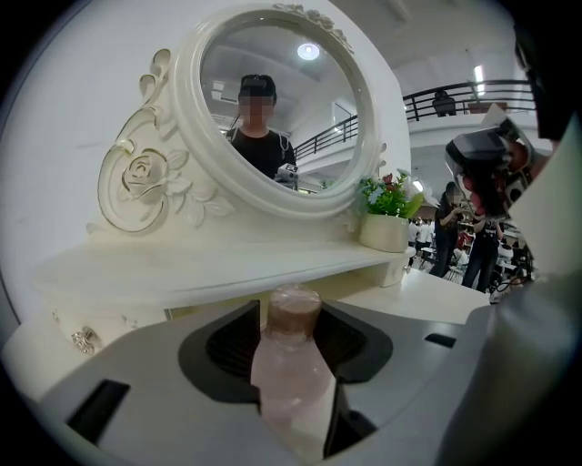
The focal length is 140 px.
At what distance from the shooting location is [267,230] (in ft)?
0.778

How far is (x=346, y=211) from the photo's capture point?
1.025ft

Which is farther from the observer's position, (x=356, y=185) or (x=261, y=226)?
(x=356, y=185)

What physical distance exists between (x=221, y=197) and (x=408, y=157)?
36.39 inches

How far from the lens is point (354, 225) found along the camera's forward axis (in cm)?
33.5

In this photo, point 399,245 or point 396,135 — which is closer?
point 399,245

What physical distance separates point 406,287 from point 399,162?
0.533 m

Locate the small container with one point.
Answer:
(290,363)

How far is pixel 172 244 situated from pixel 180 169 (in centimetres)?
10.7

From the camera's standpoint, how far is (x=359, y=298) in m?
0.246

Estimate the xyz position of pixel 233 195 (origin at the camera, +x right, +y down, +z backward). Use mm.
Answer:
(-84, -57, -192)

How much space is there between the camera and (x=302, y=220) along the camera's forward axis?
26.6cm

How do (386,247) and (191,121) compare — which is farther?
(386,247)

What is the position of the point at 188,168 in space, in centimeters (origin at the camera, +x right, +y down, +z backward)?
(-14.0, -9.0, -15.5)

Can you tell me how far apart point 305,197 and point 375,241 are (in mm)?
187

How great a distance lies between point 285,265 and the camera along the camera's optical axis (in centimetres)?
17.1

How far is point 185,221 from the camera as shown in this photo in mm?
169

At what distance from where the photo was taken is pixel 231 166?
0.569ft
